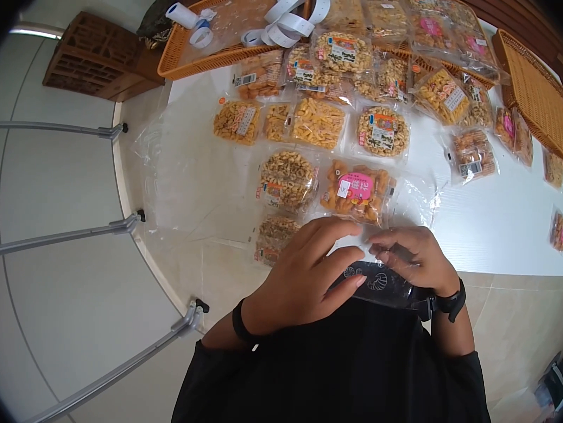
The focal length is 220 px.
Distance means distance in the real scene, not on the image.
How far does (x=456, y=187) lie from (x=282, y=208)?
0.280m

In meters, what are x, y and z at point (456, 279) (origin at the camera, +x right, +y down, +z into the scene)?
(0.256, 0.095, 0.228)

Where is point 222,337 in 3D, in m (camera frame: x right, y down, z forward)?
(-0.100, 0.209, 0.308)

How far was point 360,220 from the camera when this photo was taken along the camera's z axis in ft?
0.926

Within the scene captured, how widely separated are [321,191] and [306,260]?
0.411 feet

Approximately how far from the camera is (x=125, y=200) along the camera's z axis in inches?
57.98

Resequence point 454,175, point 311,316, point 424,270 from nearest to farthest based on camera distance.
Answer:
point 311,316 → point 424,270 → point 454,175

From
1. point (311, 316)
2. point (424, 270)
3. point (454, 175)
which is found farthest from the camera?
point (454, 175)

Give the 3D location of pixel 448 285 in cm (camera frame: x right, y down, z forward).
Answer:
(23.6, 10.0, 22.4)

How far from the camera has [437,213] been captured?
0.897ft

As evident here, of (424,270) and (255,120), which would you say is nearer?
(424,270)

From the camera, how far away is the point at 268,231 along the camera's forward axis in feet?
1.011

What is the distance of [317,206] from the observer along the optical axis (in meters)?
0.296

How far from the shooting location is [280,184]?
0.303 metres

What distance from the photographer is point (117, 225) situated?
1381 mm

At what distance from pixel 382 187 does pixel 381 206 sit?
0.025 meters

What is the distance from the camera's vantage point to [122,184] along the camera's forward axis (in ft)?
4.930

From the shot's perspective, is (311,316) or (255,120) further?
(255,120)

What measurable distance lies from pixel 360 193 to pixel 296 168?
0.094 m

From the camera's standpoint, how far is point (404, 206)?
29.4cm

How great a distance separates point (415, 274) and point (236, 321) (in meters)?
0.246

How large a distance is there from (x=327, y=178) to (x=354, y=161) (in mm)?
50
